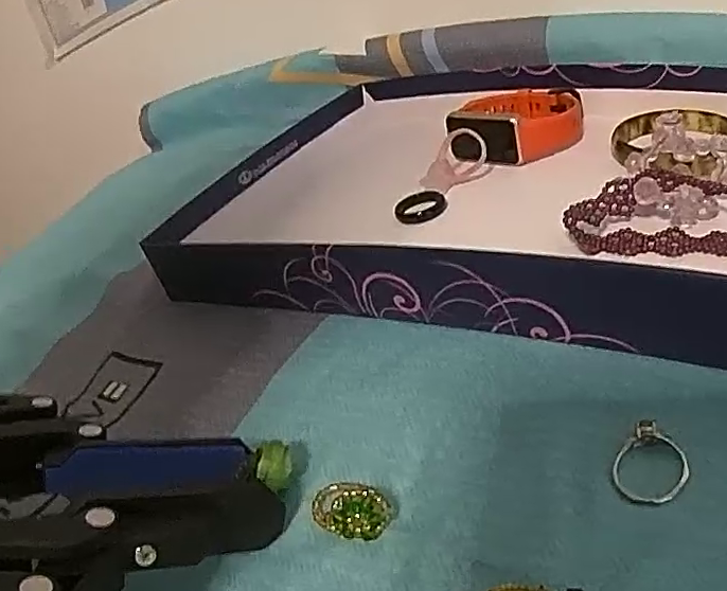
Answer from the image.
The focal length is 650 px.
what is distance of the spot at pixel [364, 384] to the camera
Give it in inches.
7.9in
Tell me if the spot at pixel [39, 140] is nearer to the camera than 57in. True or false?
true
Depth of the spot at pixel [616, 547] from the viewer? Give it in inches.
4.9in
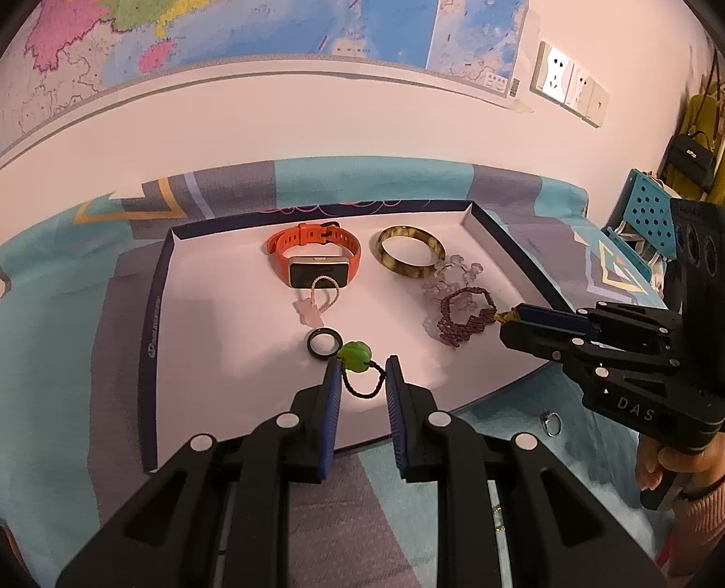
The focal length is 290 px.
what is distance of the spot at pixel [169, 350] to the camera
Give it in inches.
5.7in
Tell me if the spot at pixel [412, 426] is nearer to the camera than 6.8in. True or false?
true
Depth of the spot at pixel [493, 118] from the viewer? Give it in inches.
12.0in
